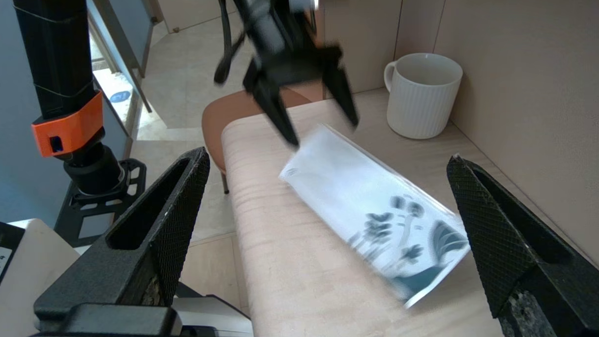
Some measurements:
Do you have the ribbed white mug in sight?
Yep.
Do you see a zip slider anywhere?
Nope.
